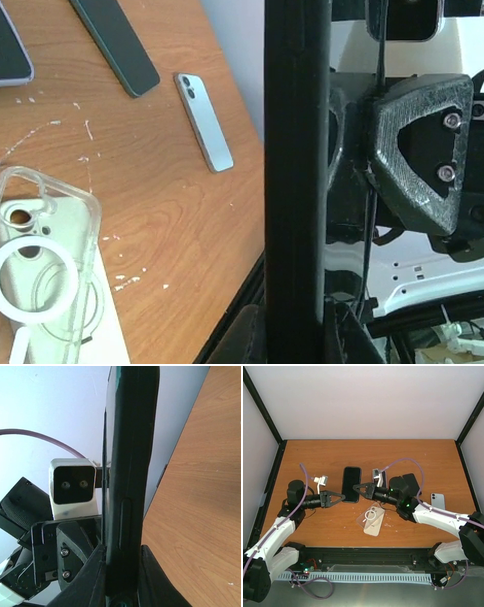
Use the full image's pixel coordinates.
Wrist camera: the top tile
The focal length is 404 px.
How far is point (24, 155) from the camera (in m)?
0.30
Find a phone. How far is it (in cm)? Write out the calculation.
Location: (296, 140)
Opposite edges: (265, 180), (326, 180)
Span in the image = 326 - 265 = 61 px
Real span ≈ 1.2 cm
Distance = focal length · real span / span in the image = 404 · 1.2 / 61 = 7.9 cm
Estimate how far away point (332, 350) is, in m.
0.07
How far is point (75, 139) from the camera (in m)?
0.35
